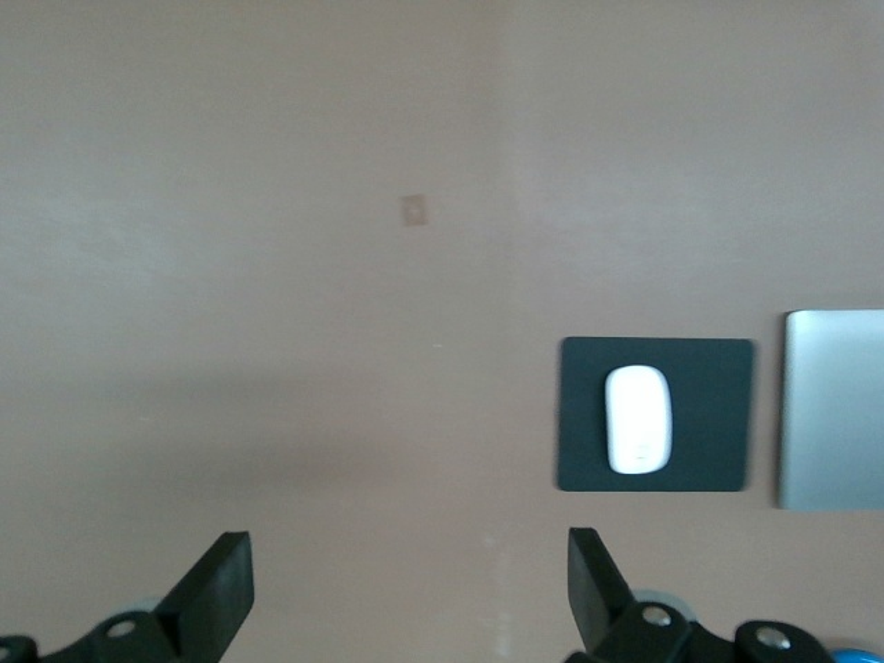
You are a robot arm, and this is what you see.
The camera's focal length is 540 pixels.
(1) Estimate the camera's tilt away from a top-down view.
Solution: ~6 degrees
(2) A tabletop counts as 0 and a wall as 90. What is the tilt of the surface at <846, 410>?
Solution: ~0 degrees
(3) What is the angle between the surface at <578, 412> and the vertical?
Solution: ~90 degrees
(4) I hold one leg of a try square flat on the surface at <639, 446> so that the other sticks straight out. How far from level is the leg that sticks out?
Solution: ~89 degrees
